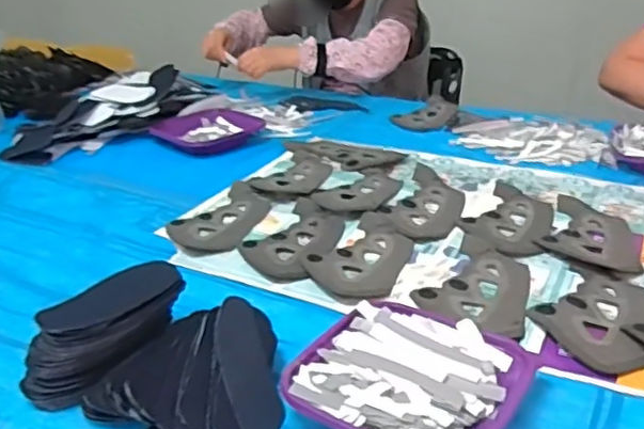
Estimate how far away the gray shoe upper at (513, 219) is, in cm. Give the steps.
Edge pixels: (464, 218), (537, 253)
Real size ≈ 11.0 cm
Size in the image = √((537 - 464)² + (253 - 218)²) = 81 px
Focal length ≈ 660 px
Depth = focal length × real size / size in the image = 660 × 11.0 / 81 = 89.6 cm
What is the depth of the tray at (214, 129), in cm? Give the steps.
Edge pixels: (158, 141), (263, 120)
Real size ≈ 20.7 cm
Size in the image = √((263 - 158)² + (141 - 120)²) = 107 px
Depth = focal length × real size / size in the image = 660 × 20.7 / 107 = 127.7 cm
